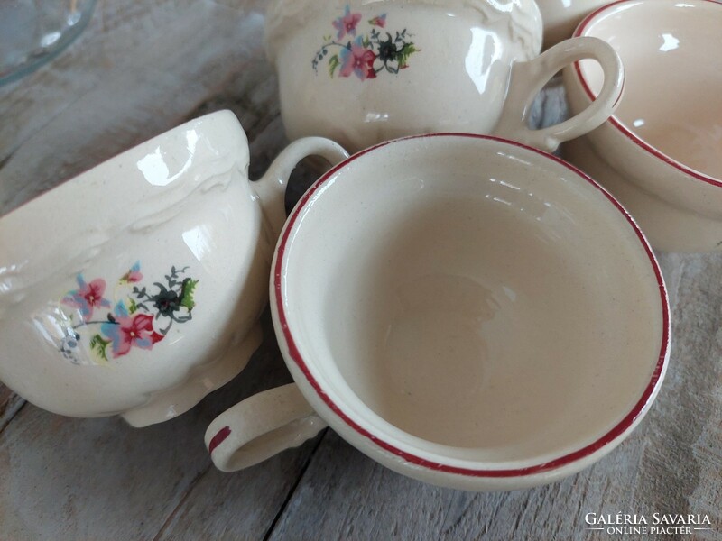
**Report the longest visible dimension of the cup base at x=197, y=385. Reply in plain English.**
close to 4.1 centimetres

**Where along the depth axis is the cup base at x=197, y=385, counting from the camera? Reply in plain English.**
22.7 centimetres, roughly.

